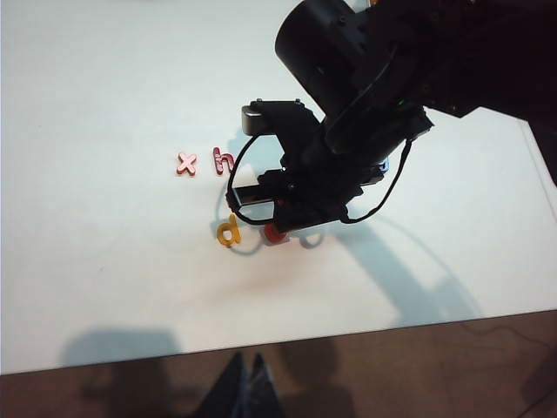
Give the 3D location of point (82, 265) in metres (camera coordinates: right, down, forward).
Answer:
(-0.191, 0.052, 0.373)

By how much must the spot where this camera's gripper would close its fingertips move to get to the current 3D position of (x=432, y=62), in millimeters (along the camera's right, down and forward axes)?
(82, -111, 102)

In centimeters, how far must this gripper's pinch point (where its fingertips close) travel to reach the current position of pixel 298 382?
102.8

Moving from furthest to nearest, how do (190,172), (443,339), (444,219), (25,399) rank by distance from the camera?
(443,339), (25,399), (444,219), (190,172)

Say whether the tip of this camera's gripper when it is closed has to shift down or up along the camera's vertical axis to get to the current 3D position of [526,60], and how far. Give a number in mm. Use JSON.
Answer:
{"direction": "up", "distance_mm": 102}

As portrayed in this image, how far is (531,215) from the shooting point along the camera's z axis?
0.536 metres

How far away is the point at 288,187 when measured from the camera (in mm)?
335

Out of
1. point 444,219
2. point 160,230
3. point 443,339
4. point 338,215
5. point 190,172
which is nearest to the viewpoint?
point 338,215

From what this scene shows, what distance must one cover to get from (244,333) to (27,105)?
32.7cm

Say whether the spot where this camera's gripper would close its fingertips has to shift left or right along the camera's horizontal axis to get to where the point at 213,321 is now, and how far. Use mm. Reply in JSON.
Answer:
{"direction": "left", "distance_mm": 61}

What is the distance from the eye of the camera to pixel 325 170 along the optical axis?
1.005 ft

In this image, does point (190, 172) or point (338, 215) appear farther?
point (190, 172)

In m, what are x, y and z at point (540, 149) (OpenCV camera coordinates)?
(0.377, -0.090, 0.588)

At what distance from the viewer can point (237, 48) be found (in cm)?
51.5

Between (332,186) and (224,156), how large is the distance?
0.176 metres

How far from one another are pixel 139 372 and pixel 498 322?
1066mm

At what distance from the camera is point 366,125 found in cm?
25.7

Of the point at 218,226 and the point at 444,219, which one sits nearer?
the point at 218,226

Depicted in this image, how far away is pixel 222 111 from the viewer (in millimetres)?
474

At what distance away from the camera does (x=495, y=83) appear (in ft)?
0.596

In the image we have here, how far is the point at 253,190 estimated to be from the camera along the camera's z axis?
32.1 cm

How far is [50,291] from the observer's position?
1.176ft

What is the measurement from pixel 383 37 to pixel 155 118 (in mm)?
308

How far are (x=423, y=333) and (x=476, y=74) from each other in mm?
1124

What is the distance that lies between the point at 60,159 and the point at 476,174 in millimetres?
506

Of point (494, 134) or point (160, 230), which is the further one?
point (494, 134)

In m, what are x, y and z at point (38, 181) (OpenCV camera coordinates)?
(-0.243, -0.028, 0.390)
